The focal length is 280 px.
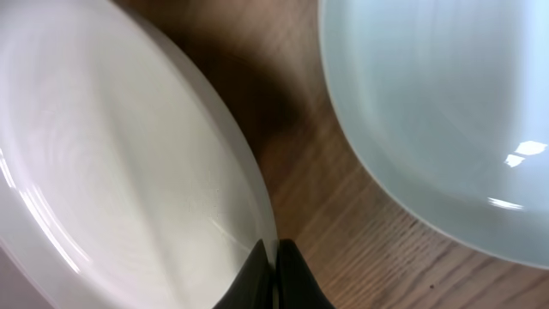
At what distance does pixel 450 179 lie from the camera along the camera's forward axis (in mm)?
125

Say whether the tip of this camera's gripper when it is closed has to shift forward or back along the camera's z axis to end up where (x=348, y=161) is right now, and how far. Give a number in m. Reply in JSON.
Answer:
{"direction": "forward", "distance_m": 0.041}

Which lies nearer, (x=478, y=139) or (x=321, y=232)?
(x=478, y=139)

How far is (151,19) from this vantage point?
0.140m

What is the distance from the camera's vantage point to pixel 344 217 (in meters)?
0.145

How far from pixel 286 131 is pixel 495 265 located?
0.390 feet

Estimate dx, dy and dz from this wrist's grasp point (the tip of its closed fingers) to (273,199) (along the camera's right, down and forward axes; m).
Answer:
(0.001, -0.010, 0.057)

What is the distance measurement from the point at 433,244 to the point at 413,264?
0.051ft

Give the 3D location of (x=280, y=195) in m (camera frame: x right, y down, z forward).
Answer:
(0.005, 0.022, 0.150)

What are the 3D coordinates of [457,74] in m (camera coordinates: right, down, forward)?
(0.076, -0.032, 0.113)

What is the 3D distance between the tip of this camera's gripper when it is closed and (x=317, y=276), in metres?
0.079

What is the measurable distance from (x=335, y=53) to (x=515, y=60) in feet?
0.224

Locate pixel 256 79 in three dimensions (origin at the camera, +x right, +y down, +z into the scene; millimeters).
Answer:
(-8, -36, 135)

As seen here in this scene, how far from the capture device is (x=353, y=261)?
0.494 ft

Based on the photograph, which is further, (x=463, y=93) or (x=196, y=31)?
(x=196, y=31)

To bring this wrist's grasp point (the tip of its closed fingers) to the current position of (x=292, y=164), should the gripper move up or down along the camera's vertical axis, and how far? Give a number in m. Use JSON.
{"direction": "up", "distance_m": 0.029}

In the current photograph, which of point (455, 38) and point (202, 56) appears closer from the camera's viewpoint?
point (455, 38)

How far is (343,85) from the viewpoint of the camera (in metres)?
0.125

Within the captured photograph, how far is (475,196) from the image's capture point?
12.5 cm

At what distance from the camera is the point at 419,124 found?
4.82 inches

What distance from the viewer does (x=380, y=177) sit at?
123 millimetres

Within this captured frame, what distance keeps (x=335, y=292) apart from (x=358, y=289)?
1.3 cm

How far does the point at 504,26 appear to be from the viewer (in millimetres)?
105
